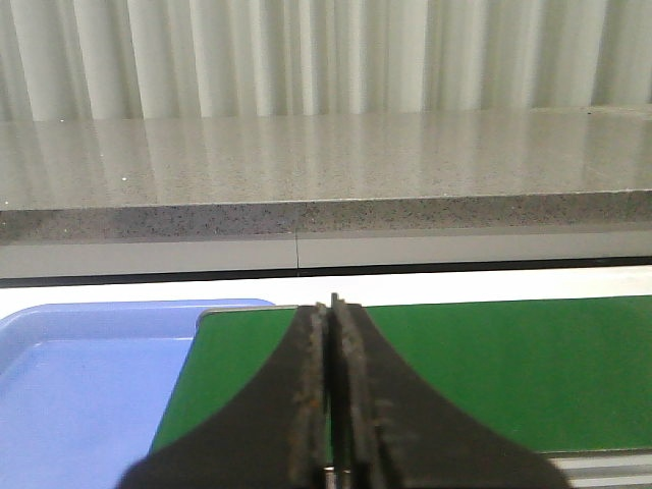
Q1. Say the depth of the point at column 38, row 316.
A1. about 47.2 cm

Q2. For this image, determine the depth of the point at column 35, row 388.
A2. about 41.6 cm

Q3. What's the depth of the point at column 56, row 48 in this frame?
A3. about 104.1 cm

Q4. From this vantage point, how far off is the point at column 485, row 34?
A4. about 100.2 cm

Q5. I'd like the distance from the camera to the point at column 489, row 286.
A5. about 54.5 cm

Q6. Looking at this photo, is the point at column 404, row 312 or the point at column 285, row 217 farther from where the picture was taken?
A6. the point at column 285, row 217

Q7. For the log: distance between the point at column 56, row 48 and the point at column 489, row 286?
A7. about 98.5 cm

